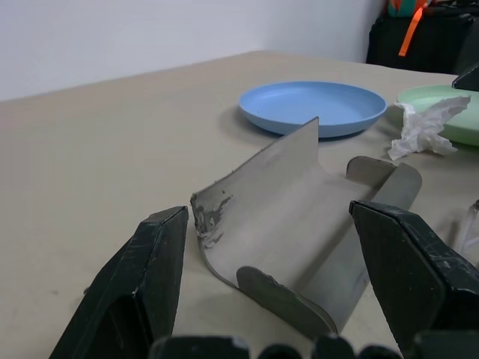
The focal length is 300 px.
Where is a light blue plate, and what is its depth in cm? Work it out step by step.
Location: (355, 112)
Edges: (239, 104), (382, 114)
Apparent span = √((382 - 239)² + (114 - 104)²) = 143 px
Physical span ≈ 17.5 cm
Depth = focal length · physical span / apparent span = 300 · 17.5 / 143 = 36.7 cm
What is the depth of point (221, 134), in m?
0.341
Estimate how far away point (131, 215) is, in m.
0.228
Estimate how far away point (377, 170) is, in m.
0.231
